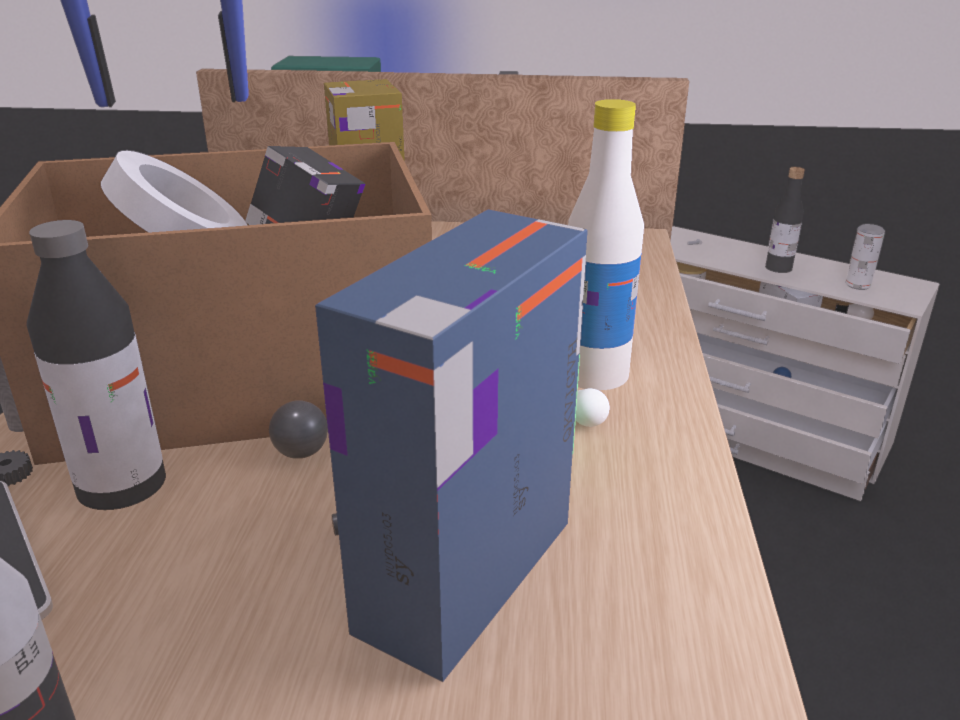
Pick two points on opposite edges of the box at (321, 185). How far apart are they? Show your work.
Physical span ≈ 8.2 cm
Edges: (256, 185), (364, 185)
Apparent span = 364 - 256 = 108 px
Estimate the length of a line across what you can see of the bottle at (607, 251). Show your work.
Physical span ≈ 23.5 cm
Edges: (598, 101), (616, 387)
Apparent span = √((616 - 598)² + (387 - 101)²) = 287 px
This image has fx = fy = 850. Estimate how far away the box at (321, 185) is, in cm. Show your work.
Depth = focal length · physical span / apparent span = 850 · 8.2 / 108 = 64.5 cm
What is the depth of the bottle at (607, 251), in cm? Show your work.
Depth = focal length · physical span / apparent span = 850 · 23.5 / 287 = 69.6 cm
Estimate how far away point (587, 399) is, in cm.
65.1
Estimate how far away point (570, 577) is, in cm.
52.1
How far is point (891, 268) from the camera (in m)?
3.028
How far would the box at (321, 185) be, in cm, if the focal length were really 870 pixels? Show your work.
Depth = focal length · physical span / apparent span = 870 · 8.2 / 108 = 66.1 cm
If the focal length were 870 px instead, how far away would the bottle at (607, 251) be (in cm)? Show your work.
Depth = focal length · physical span / apparent span = 870 · 23.5 / 287 = 71.2 cm
